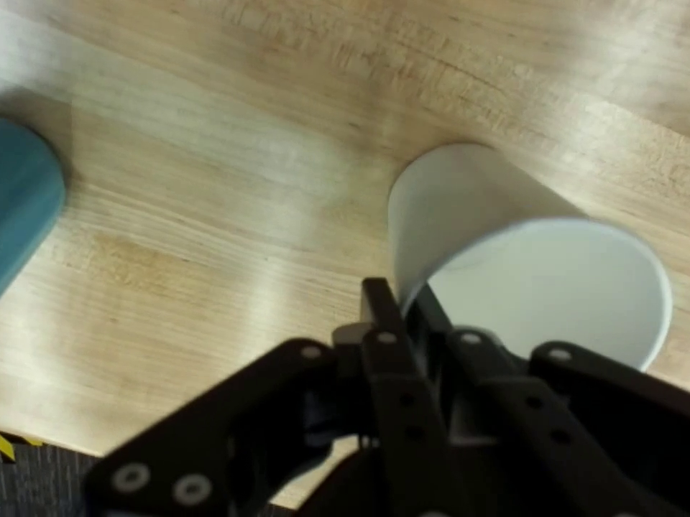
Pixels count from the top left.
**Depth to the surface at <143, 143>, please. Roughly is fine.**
212 mm

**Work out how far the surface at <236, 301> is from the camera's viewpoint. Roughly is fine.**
253 mm

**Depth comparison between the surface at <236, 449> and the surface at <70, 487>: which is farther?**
the surface at <70, 487>

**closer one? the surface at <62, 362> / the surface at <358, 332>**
the surface at <358, 332>

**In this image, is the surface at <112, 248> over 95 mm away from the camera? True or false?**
true

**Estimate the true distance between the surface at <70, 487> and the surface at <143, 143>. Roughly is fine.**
1917 mm

